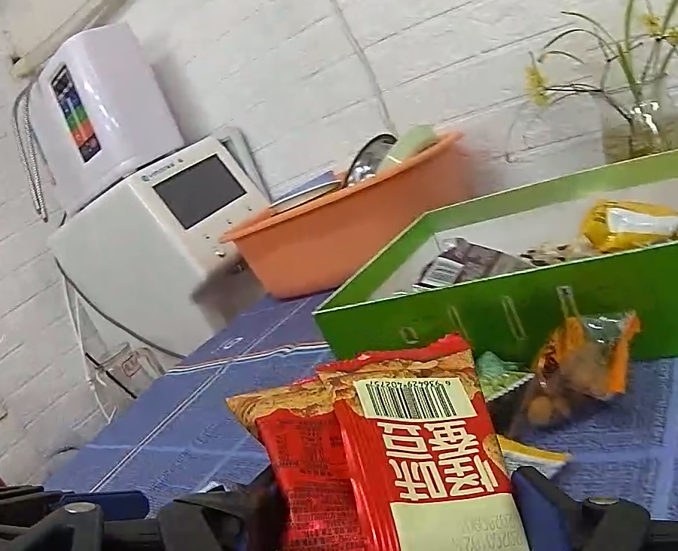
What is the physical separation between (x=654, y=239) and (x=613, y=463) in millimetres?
173

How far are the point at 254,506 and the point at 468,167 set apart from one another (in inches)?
29.31

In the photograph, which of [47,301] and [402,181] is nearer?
[402,181]

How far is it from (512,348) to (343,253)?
0.36 m

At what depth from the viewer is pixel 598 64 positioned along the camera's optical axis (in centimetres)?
62.7

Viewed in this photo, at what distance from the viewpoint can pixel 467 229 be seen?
541mm

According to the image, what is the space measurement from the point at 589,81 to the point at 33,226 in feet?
3.84

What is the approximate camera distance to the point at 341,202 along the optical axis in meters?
0.62

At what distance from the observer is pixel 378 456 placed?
0.12 m

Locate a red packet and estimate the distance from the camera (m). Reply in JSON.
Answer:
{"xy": [402, 478], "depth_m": 0.118}

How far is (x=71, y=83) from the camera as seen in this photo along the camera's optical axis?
34.86 inches

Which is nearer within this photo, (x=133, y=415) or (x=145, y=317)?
(x=133, y=415)

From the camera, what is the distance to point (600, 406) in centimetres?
27.2

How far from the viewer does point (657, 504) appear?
19.2 centimetres

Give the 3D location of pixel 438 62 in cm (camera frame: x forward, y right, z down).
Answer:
(76.8, 13.6, -31.1)

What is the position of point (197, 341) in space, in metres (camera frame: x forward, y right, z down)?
(0.975, -0.253, 0.113)

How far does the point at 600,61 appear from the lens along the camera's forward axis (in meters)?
0.63

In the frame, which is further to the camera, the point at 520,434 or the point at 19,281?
the point at 19,281
